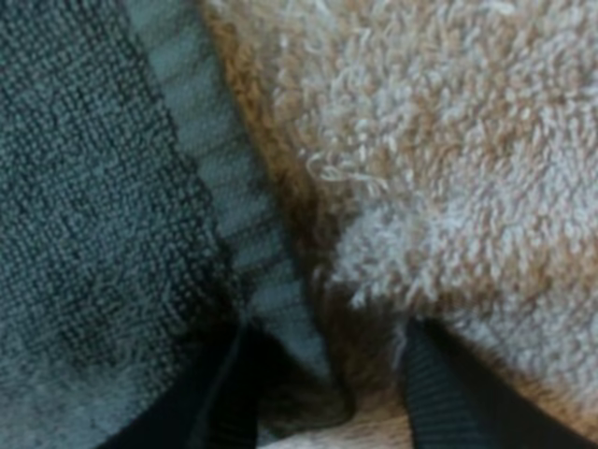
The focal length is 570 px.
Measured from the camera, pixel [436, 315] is 11.0 cm away.
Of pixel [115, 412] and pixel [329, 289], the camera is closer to pixel [329, 289].
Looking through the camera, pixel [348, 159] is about 10.3 cm away.
